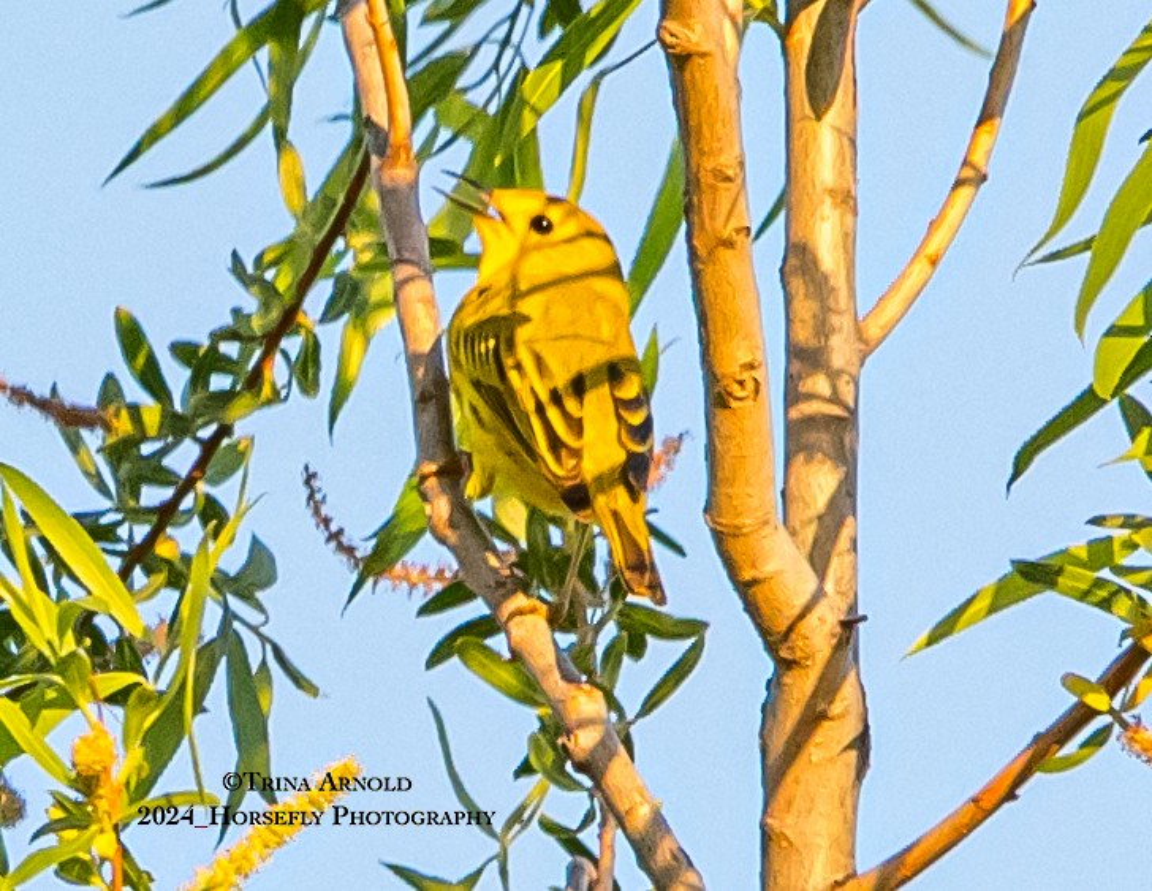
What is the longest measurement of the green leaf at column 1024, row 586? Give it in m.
0.065 metres
